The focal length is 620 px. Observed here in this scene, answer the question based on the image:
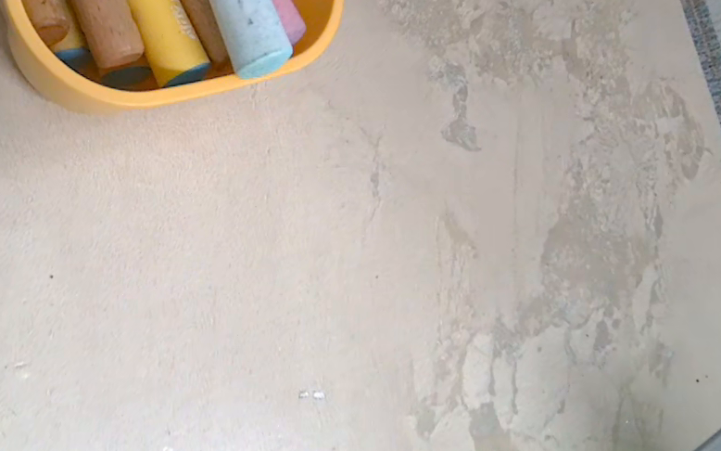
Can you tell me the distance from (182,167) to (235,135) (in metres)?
0.036

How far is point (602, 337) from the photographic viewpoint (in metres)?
0.491

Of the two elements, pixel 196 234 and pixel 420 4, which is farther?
pixel 420 4

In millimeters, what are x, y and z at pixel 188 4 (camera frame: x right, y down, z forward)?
(-76, -92, 259)

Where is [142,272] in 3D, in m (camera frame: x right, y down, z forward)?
(-0.105, 0.021, 0.285)

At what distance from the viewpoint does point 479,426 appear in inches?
16.13

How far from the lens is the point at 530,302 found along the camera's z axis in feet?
1.479

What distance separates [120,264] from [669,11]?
540mm

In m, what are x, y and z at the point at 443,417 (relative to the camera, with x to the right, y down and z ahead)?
(0.041, 0.100, 0.393)

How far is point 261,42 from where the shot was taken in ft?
0.798

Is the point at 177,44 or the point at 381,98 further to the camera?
the point at 381,98

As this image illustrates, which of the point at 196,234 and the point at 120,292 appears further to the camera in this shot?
the point at 196,234

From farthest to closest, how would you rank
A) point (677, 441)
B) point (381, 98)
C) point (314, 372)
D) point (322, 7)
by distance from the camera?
point (677, 441) > point (381, 98) > point (314, 372) > point (322, 7)

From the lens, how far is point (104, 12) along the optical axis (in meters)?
0.234

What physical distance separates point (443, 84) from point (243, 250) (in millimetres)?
184

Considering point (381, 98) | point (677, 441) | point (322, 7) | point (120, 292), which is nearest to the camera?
point (120, 292)

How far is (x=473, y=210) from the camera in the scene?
16.83 inches

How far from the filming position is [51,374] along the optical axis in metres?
0.256

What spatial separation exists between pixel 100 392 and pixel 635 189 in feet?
1.410

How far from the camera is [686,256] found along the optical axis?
0.569 metres

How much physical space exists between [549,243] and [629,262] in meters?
0.087

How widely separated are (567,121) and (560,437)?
0.204 metres

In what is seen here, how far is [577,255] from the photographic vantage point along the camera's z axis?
1.598 ft
